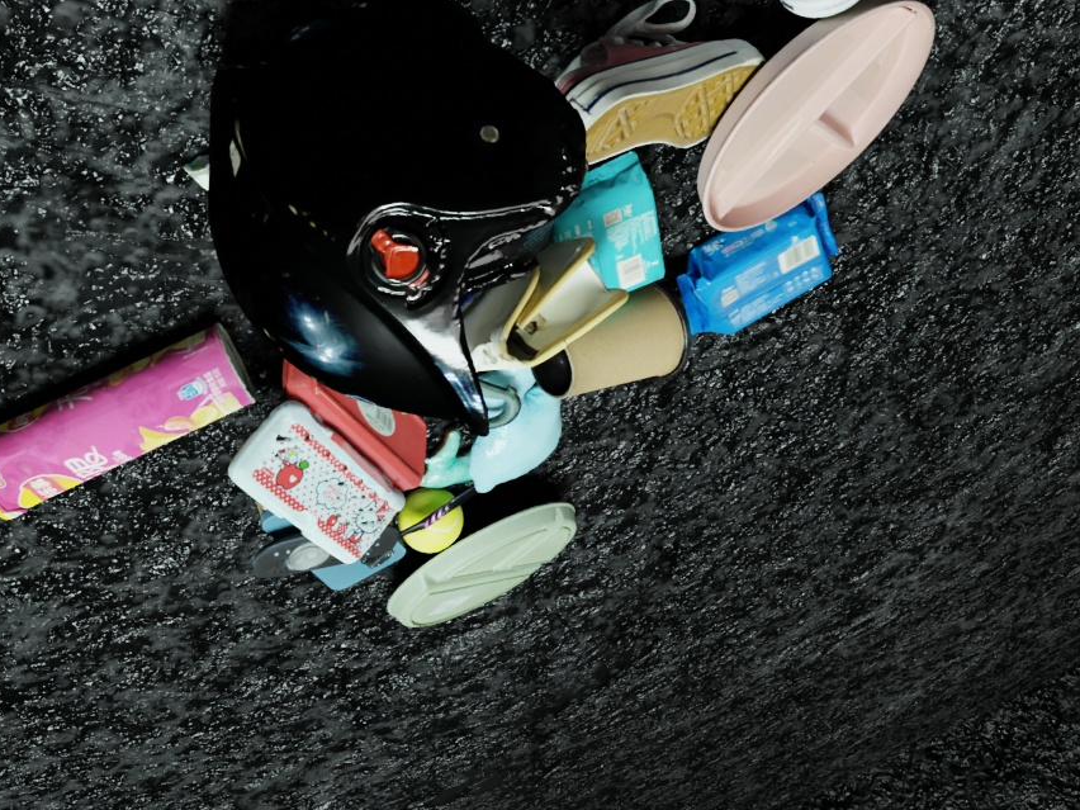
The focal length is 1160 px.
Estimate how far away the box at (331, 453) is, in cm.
97.4
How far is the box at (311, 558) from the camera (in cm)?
110.5
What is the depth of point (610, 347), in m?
0.976
